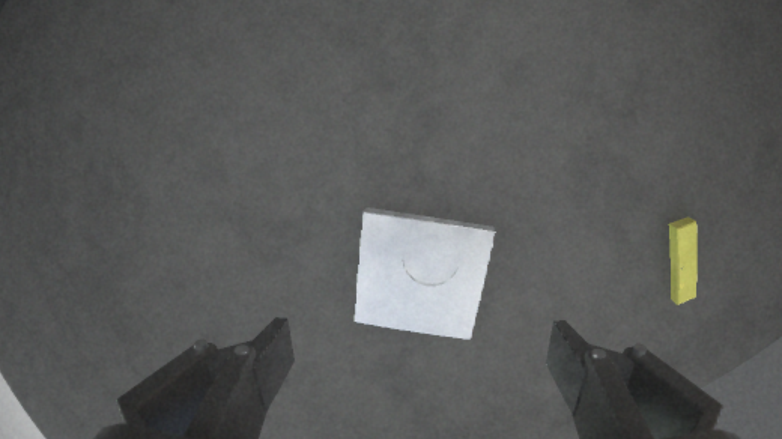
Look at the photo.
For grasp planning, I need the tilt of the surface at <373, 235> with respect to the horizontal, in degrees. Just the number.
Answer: 0
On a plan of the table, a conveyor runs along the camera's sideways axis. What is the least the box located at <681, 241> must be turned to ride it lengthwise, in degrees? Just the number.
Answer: 72
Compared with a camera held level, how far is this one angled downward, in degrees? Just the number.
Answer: 72
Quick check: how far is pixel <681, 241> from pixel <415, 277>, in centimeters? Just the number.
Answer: 15.4
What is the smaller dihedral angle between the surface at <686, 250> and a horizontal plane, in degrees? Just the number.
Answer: 2
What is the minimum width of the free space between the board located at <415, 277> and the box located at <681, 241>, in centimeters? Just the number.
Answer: 10.7
